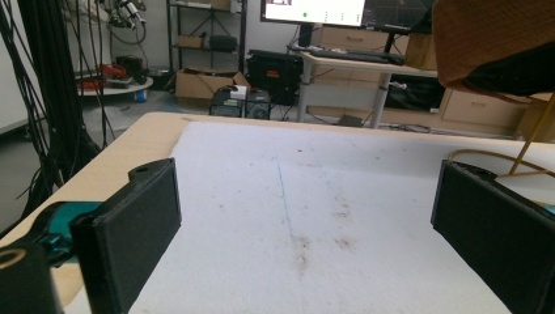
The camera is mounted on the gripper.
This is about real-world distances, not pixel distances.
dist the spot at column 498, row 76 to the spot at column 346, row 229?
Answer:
The straight-line distance between the spot at column 498, row 76 and the spot at column 346, row 229 is 30.7 cm.
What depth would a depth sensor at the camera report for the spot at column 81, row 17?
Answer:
Relative to the camera, the spot at column 81, row 17 sits at a depth of 230.8 cm.
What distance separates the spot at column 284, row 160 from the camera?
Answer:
The depth at the spot at column 284, row 160 is 36.4 cm.
